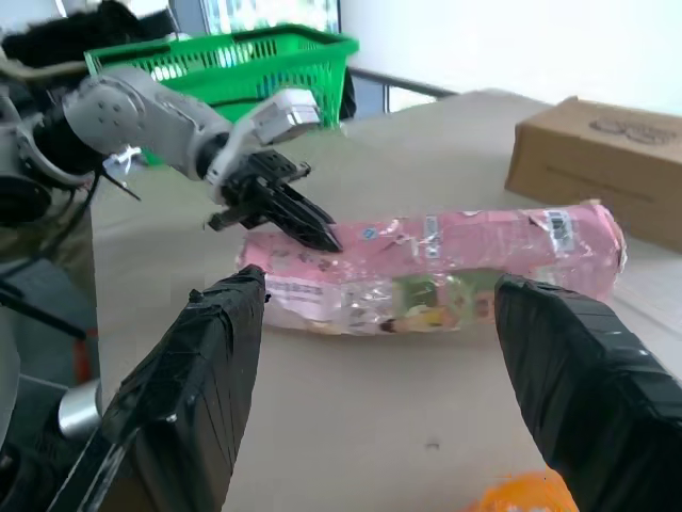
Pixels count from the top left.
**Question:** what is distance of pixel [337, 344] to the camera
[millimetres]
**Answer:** around 318 mm

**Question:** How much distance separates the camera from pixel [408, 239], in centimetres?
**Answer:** around 29.9 cm

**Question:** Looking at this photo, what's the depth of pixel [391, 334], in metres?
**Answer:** around 0.321 m

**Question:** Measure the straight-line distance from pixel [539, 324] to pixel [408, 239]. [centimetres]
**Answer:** around 22.3 cm

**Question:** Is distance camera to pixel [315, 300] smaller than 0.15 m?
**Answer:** no

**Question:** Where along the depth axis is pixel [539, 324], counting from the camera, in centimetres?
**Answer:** around 7.8 cm

